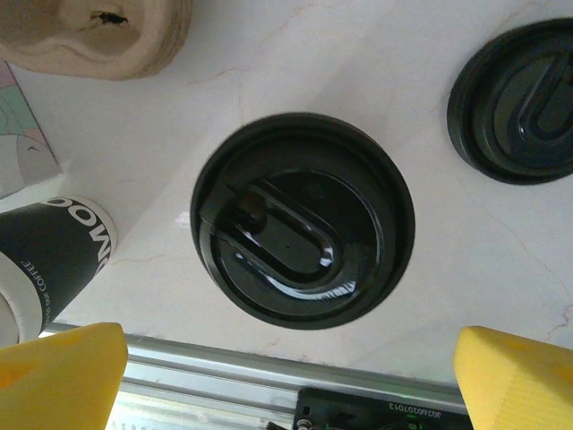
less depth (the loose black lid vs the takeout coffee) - the takeout coffee
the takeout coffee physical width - 8.1 cm
